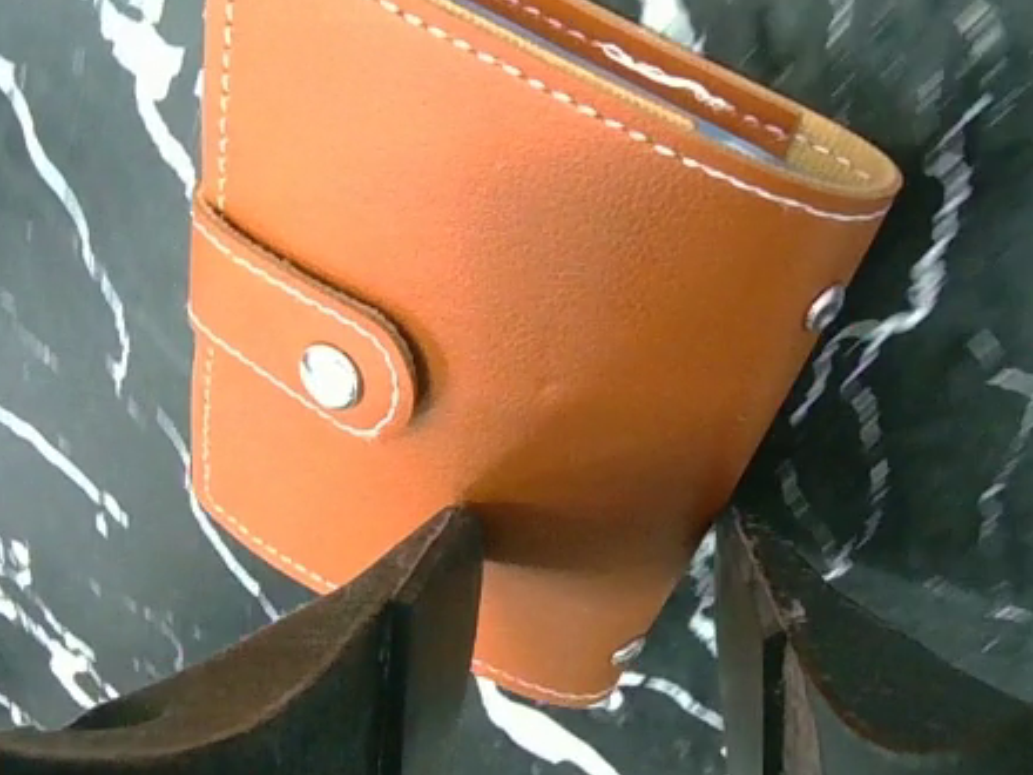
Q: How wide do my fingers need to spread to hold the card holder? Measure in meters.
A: 0.078
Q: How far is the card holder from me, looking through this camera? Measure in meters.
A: 0.113
